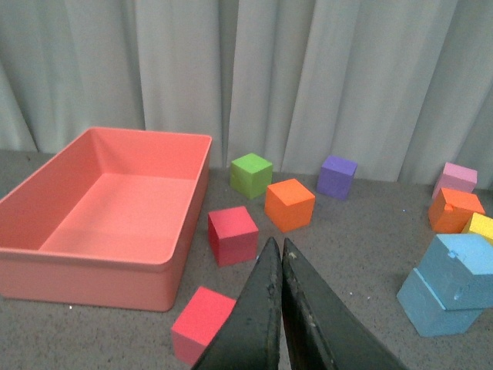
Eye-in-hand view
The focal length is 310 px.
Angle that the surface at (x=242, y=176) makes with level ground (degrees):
90
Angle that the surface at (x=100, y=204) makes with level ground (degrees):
1
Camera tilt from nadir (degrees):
58
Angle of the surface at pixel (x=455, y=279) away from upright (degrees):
3
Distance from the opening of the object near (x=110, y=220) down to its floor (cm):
10.1
